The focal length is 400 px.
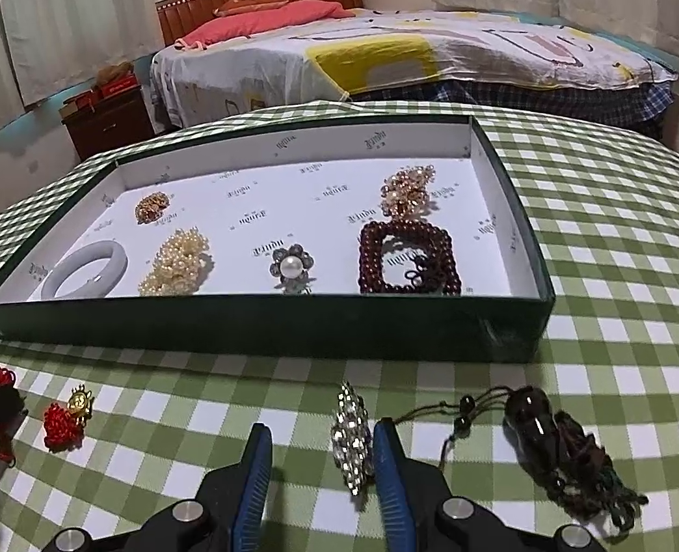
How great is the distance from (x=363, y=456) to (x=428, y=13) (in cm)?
211.0

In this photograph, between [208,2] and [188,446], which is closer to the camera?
[188,446]

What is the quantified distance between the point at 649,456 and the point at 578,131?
17.48 inches

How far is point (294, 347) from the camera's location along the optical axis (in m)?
0.16

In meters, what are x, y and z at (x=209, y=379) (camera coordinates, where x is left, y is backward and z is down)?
(0.055, -0.159, 0.043)

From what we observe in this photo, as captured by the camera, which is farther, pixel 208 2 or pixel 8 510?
pixel 208 2

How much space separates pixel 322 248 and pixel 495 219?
0.10 meters

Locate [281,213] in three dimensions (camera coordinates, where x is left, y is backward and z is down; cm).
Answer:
(3.7, -25.6, -4.1)

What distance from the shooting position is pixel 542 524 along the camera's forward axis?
9.5 cm

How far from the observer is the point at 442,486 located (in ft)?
0.27

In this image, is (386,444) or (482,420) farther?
(482,420)

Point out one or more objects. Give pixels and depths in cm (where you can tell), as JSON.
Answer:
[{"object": "green tray", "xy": [268, 327], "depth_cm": 15.1}, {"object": "pearl ring", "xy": [292, 267]}, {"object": "rhinestone brooch", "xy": [352, 442], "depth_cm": 12.3}]

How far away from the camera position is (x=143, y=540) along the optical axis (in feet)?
0.19

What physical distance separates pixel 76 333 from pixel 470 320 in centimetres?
19.1

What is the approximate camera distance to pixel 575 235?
0.21m

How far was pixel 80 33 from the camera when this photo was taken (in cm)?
162.5

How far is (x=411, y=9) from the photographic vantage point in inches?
81.37

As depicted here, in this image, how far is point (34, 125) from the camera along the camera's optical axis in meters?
1.77
